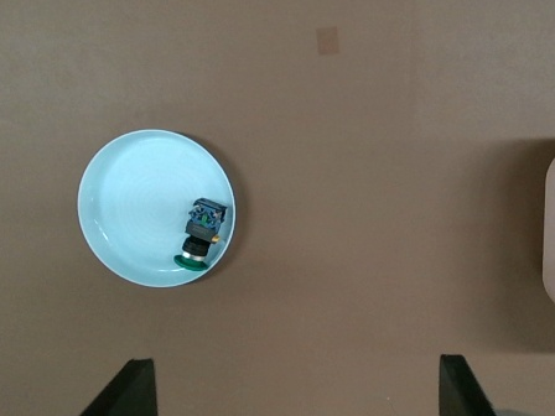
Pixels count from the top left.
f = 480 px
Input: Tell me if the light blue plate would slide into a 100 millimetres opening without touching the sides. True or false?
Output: False.
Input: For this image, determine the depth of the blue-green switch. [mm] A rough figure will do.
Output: 541
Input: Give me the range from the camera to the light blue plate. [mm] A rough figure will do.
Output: 568
